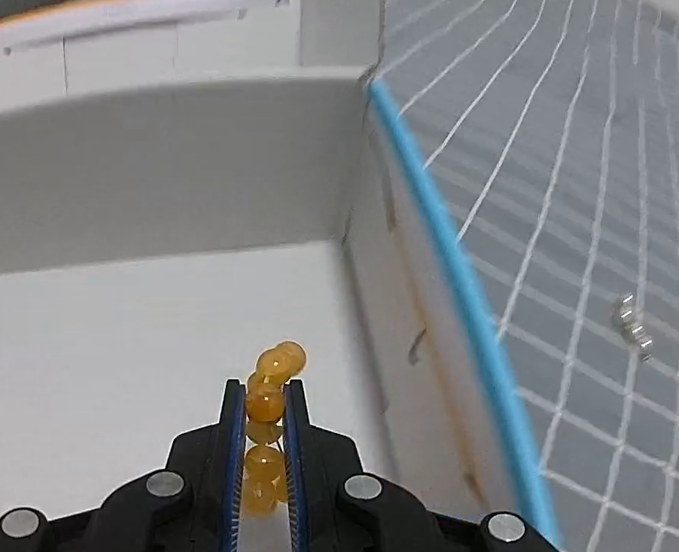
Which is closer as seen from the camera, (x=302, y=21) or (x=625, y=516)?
(x=625, y=516)

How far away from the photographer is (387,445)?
0.217 meters

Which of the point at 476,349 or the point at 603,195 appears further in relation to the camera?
the point at 603,195

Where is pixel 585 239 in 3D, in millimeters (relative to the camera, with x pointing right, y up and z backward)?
(197, 29, -333)

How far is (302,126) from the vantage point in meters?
0.215

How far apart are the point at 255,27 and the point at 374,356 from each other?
0.315 m

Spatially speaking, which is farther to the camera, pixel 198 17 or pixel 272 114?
pixel 198 17

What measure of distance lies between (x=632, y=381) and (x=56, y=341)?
0.357 metres

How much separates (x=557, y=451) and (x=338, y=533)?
20.6cm

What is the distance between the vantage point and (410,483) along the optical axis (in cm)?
19.2

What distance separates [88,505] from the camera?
0.178 m

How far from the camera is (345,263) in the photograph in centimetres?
28.0

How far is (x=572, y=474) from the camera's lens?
0.216 m

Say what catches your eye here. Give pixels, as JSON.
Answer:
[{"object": "amber bead bracelet", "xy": [268, 394]}]

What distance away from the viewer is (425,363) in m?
0.168

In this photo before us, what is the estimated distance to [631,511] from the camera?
0.202 metres

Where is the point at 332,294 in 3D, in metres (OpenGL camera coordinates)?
(-0.004, -0.010, -0.267)

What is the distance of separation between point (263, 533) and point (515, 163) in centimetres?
34.5
